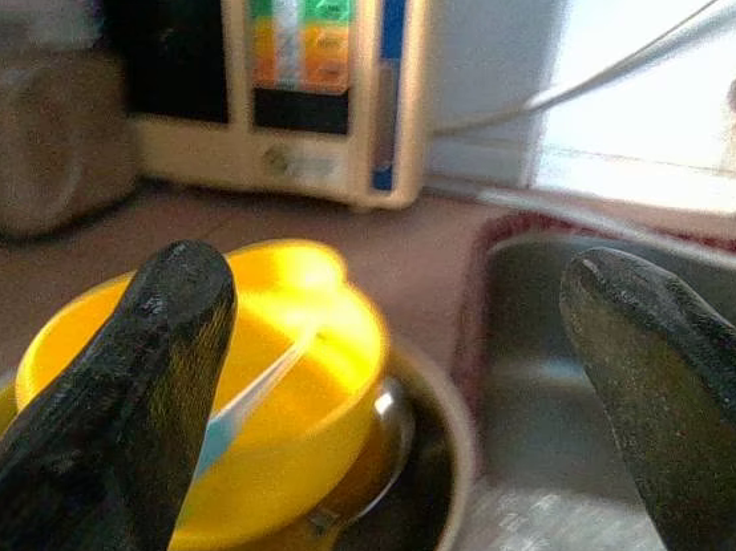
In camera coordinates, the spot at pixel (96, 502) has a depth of 2.3 inches.
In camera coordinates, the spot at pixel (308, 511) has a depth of 6.3 inches.
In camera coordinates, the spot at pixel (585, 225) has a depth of 17.3 inches.
